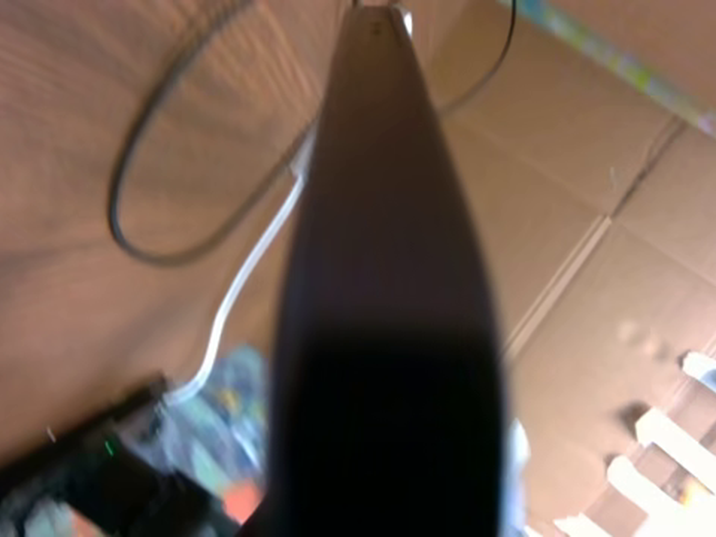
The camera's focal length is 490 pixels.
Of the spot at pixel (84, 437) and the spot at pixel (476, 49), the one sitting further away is the spot at pixel (476, 49).
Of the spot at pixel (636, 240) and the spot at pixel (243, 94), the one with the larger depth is the spot at pixel (636, 240).
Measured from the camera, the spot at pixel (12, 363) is 28.8 cm away.
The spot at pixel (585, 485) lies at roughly 8.4 cm from the camera.
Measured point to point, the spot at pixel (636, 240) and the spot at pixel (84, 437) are 91.0 cm apart.
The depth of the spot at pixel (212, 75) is 29.4 cm.
